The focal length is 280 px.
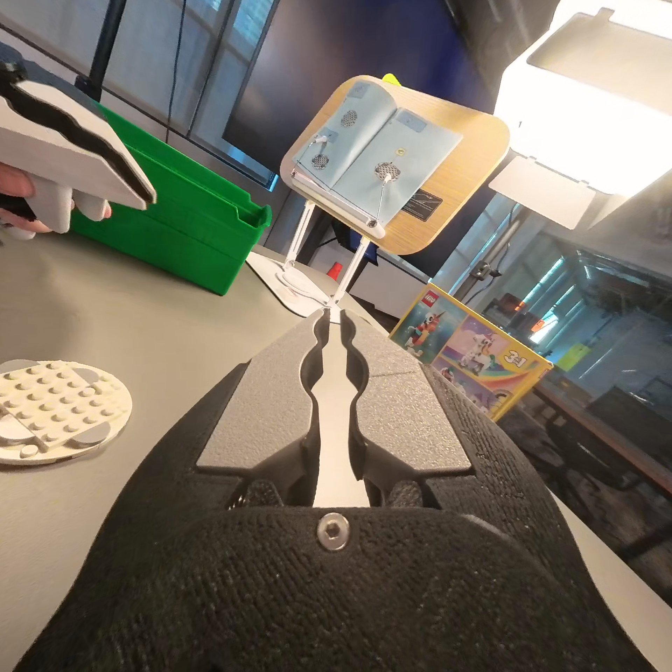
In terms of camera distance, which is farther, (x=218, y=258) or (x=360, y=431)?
(x=218, y=258)

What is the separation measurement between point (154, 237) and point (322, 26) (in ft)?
4.418

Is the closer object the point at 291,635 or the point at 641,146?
the point at 291,635

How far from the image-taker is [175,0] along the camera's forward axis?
5.907 feet

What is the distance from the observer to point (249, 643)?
0.039 metres

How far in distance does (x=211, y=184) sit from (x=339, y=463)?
17.85 inches

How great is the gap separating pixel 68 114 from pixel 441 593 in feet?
0.826

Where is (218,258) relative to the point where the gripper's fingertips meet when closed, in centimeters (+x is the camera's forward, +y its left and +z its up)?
(16.0, 13.0, 7.3)

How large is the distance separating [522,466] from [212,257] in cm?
32.6

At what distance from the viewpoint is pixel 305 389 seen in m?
0.086

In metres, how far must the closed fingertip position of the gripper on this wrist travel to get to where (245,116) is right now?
1.372

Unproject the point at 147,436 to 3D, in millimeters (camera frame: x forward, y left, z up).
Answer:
(154, 103, -55)

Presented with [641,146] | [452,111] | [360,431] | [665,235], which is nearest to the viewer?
[360,431]

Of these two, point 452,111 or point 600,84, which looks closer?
point 600,84

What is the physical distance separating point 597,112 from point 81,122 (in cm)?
50.4

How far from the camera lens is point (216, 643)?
39mm

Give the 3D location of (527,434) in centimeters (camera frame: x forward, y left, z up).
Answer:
(313.6, -212.7, -109.6)

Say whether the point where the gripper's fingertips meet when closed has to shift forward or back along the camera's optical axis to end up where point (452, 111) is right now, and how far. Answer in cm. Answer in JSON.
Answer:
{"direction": "forward", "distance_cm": 26.9}

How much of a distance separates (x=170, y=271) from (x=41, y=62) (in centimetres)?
259.2

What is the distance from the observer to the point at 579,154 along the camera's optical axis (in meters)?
0.458

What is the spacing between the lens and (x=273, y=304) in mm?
411

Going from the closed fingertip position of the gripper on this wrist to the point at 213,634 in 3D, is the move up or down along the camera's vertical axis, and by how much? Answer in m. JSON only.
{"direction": "down", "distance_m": 0.055}

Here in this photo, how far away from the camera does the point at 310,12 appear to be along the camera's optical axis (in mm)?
1044

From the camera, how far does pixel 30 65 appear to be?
0.570 ft

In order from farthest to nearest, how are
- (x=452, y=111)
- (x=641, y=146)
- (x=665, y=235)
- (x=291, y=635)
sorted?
(x=665, y=235) → (x=452, y=111) → (x=641, y=146) → (x=291, y=635)

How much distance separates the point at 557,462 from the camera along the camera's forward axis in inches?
91.48

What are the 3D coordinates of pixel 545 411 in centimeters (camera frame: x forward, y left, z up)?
(384.5, -285.7, -103.3)
